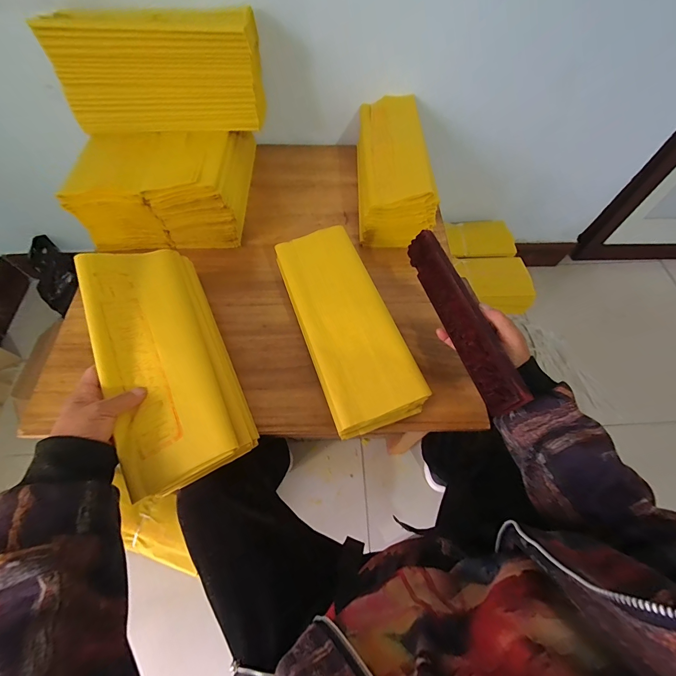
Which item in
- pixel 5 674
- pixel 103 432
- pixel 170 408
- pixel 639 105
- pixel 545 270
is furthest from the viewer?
pixel 545 270

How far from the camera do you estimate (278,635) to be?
36.9 centimetres

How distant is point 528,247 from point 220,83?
1.078 metres

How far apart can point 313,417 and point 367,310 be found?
17.5 centimetres

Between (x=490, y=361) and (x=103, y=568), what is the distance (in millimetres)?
408

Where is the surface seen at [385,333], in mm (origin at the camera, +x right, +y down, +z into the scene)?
(67, -6, 459)

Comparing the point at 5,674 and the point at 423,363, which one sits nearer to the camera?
the point at 5,674

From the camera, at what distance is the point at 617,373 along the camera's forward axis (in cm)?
126.3

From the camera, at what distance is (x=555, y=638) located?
0.676 ft

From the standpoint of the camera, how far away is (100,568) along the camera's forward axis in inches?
10.64

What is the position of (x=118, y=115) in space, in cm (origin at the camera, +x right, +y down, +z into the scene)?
(-39.3, -39.8, 58.2)

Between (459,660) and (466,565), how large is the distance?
4.49 inches

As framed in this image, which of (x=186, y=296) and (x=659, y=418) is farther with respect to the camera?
(x=659, y=418)

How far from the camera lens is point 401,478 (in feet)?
2.809

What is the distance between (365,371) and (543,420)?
0.209 metres

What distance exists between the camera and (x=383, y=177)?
22.75 inches

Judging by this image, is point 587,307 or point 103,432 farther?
point 587,307

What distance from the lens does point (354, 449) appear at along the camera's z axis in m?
0.887

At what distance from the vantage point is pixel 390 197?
1.816ft

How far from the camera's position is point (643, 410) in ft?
4.200

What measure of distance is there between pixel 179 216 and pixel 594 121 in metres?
1.067

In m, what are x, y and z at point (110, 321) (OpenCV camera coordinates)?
(-0.282, -0.020, 0.404)

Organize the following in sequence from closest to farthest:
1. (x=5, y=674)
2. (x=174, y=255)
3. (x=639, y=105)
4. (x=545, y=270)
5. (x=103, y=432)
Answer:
(x=5, y=674), (x=103, y=432), (x=174, y=255), (x=639, y=105), (x=545, y=270)
